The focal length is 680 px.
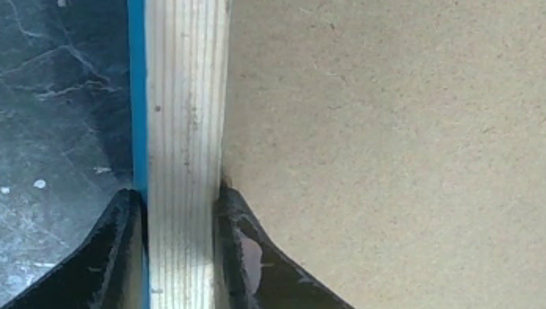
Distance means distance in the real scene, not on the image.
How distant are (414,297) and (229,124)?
3.44 inches

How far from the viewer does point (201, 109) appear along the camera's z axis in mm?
128

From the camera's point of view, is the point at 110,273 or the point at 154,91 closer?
the point at 110,273

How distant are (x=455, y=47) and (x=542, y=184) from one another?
0.056 m

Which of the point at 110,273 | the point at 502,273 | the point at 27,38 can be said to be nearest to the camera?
the point at 110,273

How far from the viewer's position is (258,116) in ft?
0.466

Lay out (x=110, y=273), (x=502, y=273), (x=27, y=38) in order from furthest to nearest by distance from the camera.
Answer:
(x=502, y=273) > (x=27, y=38) > (x=110, y=273)

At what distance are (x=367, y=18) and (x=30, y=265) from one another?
9.6 centimetres

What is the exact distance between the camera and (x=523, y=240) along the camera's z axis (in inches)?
7.65

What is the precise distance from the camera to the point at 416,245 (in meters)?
0.184

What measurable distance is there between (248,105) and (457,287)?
0.313ft

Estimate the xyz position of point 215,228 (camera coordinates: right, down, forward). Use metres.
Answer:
(-0.011, 0.014, 0.131)

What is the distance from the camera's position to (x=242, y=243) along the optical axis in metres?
0.107

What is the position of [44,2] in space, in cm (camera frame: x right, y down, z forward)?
(-4.1, -2.7, 11.7)

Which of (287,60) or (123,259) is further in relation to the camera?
(287,60)

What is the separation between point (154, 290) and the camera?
0.151m

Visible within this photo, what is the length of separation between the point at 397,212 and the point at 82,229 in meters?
0.077

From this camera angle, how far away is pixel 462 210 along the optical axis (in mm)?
180

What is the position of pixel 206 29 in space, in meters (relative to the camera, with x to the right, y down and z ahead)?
(-0.012, -0.022, 0.119)

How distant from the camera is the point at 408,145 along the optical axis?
0.523ft

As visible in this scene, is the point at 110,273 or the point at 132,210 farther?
the point at 132,210

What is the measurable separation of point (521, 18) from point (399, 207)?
53mm

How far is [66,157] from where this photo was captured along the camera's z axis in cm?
14.1
